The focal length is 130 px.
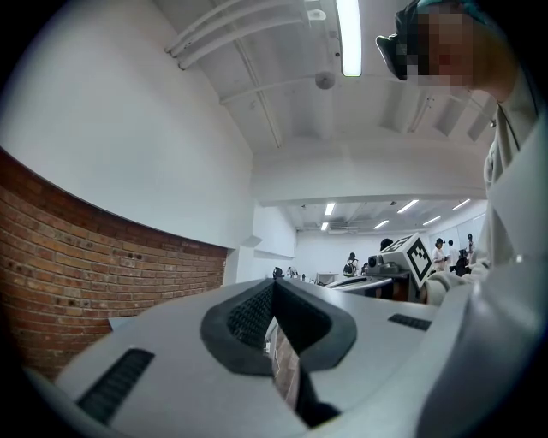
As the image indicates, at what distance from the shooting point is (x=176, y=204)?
0.876 m

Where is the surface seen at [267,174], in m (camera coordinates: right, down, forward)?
(-0.111, -0.685, 2.095)

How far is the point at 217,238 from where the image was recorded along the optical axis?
134.2 cm

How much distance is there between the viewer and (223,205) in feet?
4.788

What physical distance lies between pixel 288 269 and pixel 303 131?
15.215 feet

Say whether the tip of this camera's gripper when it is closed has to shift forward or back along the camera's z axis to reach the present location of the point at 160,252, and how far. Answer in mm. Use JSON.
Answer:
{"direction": "forward", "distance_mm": 713}

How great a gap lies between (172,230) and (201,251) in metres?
0.516

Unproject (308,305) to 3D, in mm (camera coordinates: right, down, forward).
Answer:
(21, 54, 67)

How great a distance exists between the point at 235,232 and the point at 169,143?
4.059 feet

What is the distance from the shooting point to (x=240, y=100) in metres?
1.333

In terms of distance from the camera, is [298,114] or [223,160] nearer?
[223,160]

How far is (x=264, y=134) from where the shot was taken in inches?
75.29

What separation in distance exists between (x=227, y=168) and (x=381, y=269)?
1.716 meters

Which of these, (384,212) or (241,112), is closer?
(241,112)

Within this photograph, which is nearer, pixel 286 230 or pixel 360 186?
pixel 360 186

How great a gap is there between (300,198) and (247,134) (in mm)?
1362

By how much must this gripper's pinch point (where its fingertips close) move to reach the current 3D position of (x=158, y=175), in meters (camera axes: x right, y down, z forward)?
(-0.825, -0.338, 0.605)

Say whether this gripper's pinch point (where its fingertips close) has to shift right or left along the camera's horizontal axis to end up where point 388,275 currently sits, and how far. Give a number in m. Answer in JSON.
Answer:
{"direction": "right", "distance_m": 0.160}

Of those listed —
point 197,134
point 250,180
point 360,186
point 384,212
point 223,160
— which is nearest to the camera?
point 197,134

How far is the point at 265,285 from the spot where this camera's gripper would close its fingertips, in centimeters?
2.1

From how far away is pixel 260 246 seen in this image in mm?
2625

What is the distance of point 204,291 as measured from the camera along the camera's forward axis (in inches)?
48.04

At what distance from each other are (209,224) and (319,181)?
5.146 feet

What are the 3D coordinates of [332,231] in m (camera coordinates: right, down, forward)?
(3.137, 0.834, 6.578)

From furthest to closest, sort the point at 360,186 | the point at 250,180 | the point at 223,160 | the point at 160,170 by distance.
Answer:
the point at 250,180 > the point at 360,186 > the point at 223,160 > the point at 160,170

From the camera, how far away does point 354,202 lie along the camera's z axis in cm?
178.5

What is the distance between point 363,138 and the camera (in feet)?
6.098
